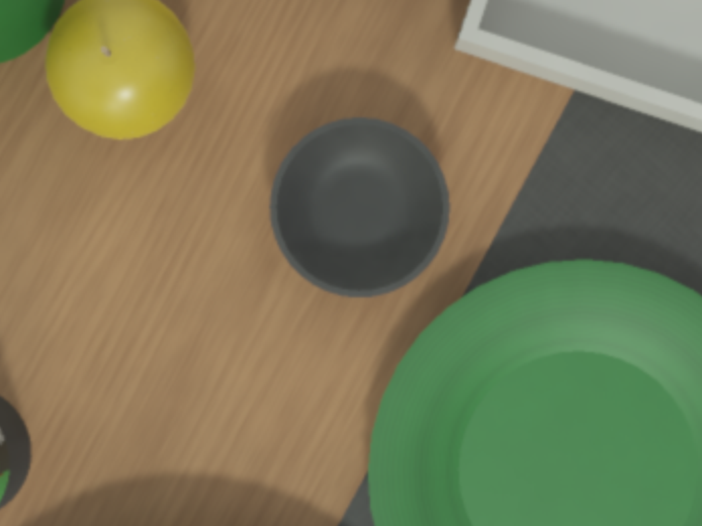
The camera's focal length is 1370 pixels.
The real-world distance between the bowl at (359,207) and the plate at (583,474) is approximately 0.15 m.
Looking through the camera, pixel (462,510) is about 0.61 m away.
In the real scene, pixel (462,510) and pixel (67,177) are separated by 0.23 m, point to point.
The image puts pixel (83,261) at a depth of 0.61 m.
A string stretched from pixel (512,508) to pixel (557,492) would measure 0.02 m.
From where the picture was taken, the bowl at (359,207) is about 0.61 m away.
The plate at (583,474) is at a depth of 0.61 m.
